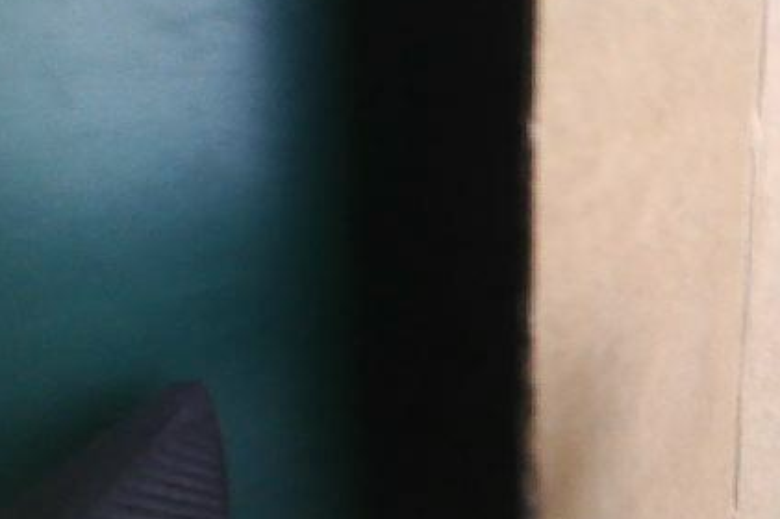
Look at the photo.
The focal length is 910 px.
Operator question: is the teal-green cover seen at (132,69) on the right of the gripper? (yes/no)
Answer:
no
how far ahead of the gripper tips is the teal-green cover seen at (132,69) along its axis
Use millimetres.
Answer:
approx. 25 millimetres
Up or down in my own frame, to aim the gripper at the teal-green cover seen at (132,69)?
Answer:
up
